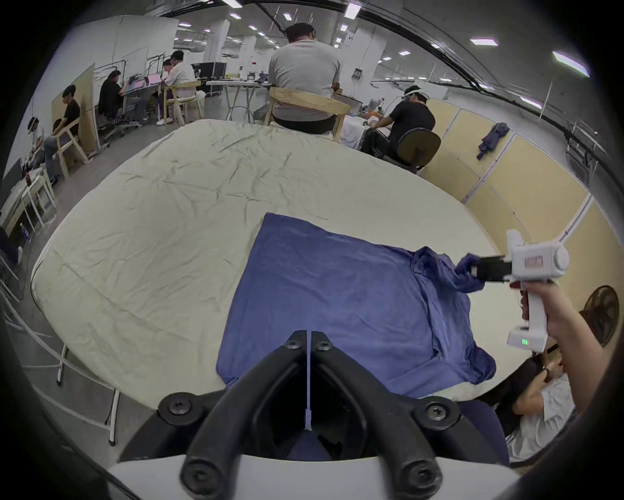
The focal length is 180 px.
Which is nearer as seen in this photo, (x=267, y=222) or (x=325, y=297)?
(x=325, y=297)

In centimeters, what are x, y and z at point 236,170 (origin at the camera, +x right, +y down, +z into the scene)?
(-22.4, -23.7, 48.5)

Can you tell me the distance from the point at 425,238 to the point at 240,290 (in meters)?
0.564

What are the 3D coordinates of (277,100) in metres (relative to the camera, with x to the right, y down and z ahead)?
(-0.216, -0.926, 0.877)

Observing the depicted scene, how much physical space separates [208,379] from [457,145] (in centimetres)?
271.6

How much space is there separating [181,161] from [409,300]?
751 mm

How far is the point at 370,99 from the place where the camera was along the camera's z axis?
4.580 m

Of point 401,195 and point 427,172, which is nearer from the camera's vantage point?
point 401,195

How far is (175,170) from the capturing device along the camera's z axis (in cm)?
42.4

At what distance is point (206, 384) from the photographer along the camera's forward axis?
180 millimetres

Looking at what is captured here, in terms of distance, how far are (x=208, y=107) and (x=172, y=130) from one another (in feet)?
5.822

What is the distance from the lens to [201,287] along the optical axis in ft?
0.867

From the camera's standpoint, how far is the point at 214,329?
0.760 ft

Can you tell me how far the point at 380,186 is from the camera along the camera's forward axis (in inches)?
26.72

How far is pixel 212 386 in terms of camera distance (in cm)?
18.1

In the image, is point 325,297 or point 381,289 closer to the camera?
point 325,297

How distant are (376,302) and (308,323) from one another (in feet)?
0.470

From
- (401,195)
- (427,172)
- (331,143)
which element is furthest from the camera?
(427,172)

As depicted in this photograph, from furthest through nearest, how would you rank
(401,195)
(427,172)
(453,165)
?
(427,172) → (453,165) → (401,195)

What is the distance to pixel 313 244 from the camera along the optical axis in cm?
38.3

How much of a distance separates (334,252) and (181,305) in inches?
12.01

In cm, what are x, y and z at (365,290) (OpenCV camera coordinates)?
(10.3, 7.7, 34.5)

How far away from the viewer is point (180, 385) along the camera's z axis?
0.165 meters
